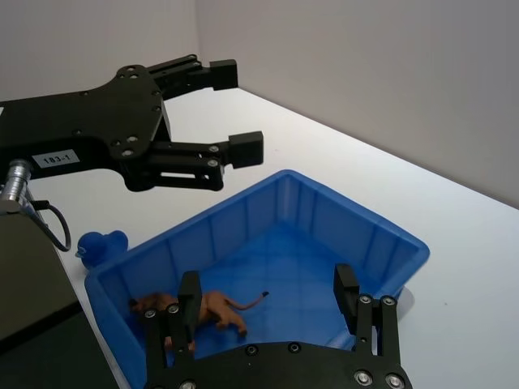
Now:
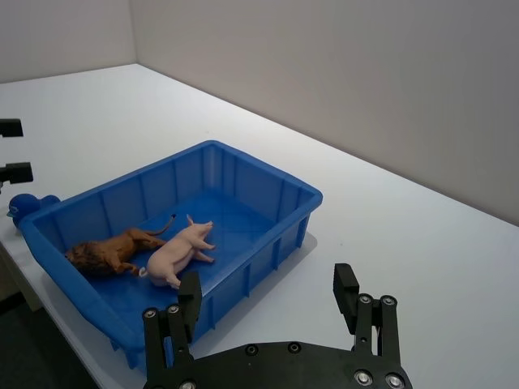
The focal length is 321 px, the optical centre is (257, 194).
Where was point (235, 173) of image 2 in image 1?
[314, 209]
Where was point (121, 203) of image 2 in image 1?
[188, 247]
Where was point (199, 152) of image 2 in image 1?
[273, 185]
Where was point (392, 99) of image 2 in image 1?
[510, 114]
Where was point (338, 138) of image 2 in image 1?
[429, 158]
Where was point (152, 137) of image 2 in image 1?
hidden
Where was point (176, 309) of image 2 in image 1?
on the gripper
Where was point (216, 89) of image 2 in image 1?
[285, 99]
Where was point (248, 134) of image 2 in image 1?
[322, 151]
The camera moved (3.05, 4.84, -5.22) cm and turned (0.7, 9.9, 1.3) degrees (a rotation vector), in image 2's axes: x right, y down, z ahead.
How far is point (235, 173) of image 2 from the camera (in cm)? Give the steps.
Match in image 1: (314, 209)
Lens distortion: small
Without the rotation = (314, 209) rotated by (-0.7, -9.9, -1.3) degrees = (258, 212)
Shift in y = 212 - 173 = 39 px
Pixels from centre = 212 - 194 = 18 px
Depth = (focal length × move down - pixels from centre × move ahead) / shift = (321 × 4.84 - 18 × (-5.22)) / 39 = (1553.64 - (-93.96)) / 39 = 1647.6 / 39 = 42.2 cm
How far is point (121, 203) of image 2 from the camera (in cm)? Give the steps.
Match in image 1: (188, 247)
Lens distortion: small
Without the rotation = (188, 247) rotated by (-0.7, -9.9, -1.3) degrees = (128, 256)
Shift in y = 256 - 203 = 53 px
Pixels from centre = 256 - 194 = 62 px
Depth = (focal length × move down - pixels from centre × move ahead) / shift = (321 × 4.84 - 62 × (-5.22)) / 53 = (1553.64 - (-323.64)) / 53 = 1877.28 / 53 = 35.4 cm
